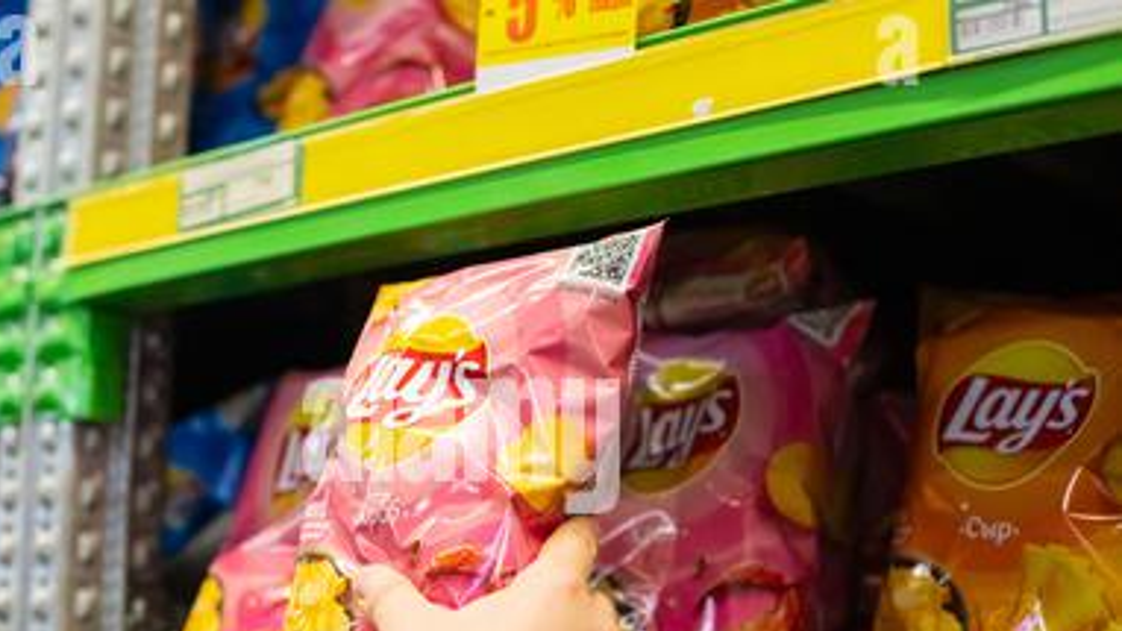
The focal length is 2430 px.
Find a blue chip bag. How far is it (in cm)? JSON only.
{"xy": [207, 468], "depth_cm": 160.0}
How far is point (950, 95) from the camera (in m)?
1.036
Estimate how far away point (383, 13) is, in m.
1.461
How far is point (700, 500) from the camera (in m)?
1.244
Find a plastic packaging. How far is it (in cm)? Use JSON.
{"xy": [453, 462], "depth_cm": 111.2}
